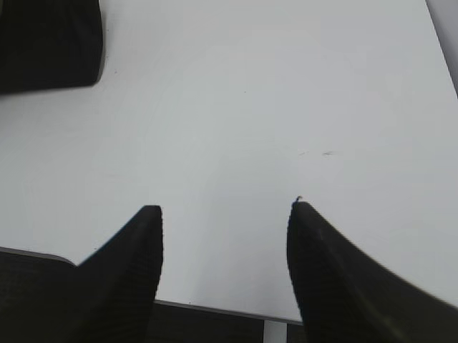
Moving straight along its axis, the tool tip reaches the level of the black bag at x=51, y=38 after 30.0 cm.
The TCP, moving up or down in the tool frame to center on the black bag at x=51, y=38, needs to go 3.4 cm up.
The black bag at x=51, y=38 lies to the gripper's left.
